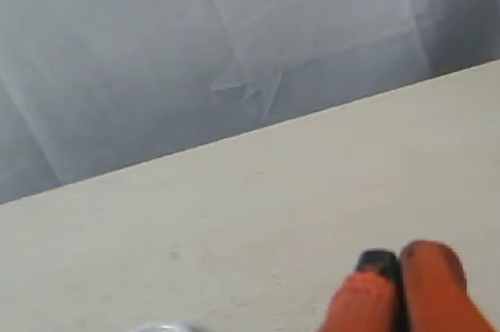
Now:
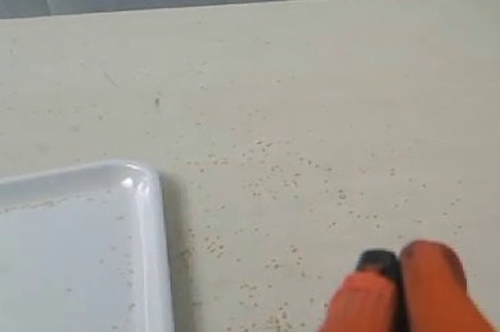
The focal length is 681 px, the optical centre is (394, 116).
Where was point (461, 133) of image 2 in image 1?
[450, 229]
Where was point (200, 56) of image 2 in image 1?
[203, 200]
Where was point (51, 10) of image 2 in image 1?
[60, 179]
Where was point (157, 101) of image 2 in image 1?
[173, 255]
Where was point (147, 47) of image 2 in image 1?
[154, 201]
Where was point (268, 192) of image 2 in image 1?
[289, 325]
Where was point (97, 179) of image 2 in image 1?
out of view
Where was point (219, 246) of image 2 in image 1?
out of view
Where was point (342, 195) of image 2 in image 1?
hidden
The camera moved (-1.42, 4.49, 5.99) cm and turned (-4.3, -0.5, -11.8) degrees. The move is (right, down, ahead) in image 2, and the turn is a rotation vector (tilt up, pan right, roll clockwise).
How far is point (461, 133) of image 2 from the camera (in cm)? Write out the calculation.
Match in image 1: (450, 229)
Lens distortion: small
Without the rotation = (450, 229) rotated by (4.3, 0.5, 11.8) degrees = (436, 187)
Shift in y = 187 − 133 = 54 px
Pixels from centre = 187 − 116 = 71 px
Depth = (focal length × move down − pixels from centre × move ahead) ÷ shift = (681 × 4.49 − 71 × 5.99) ÷ 54 = (3057.69 − 425.29) ÷ 54 = 2632.4 ÷ 54 = 48.7 cm
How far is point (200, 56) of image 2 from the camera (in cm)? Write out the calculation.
Match in image 1: (203, 200)
Lens distortion: small
Without the rotation = (203, 200) rotated by (4.3, 0.5, 11.8) degrees = (202, 109)
Shift in y = 109 − 56 = 53 px
Pixels from centre = 109 − 116 = -7 px
Depth = (focal length × move down − pixels from centre × move ahead) ÷ shift = (681 × 4.49 − (-7) × 5.99) ÷ 53 = (3057.69 − (-41.93)) ÷ 53 = 3099.62 ÷ 53 = 58.5 cm
